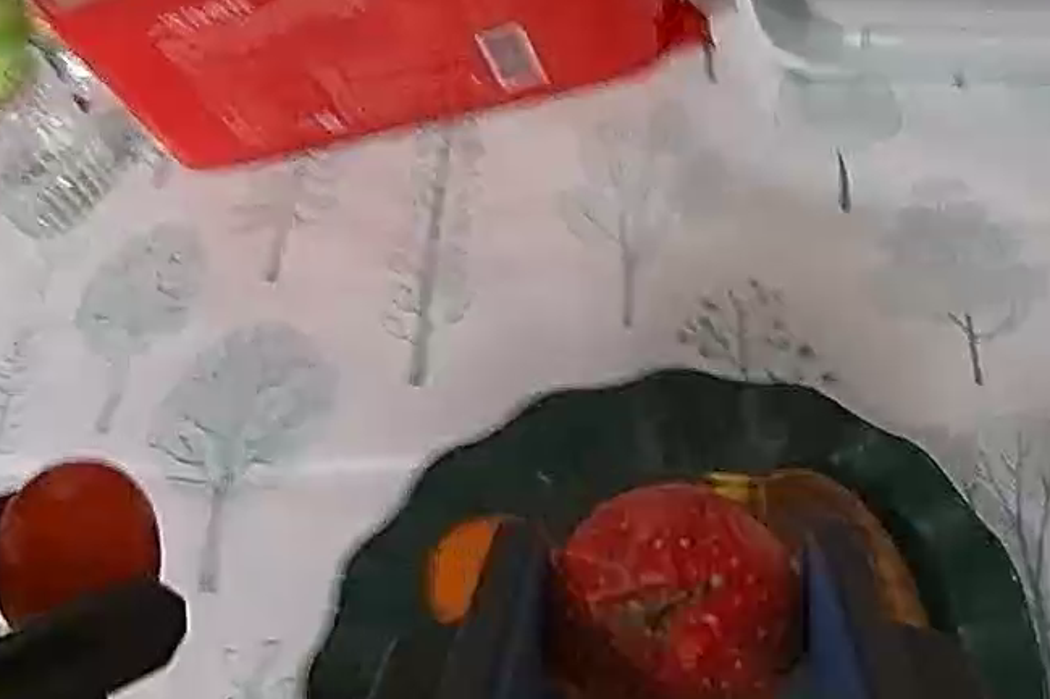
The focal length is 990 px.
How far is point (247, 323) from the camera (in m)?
0.434
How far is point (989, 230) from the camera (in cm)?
39.2
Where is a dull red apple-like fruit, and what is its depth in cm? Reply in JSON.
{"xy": [674, 627], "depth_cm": 10.6}
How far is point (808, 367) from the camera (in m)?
0.372
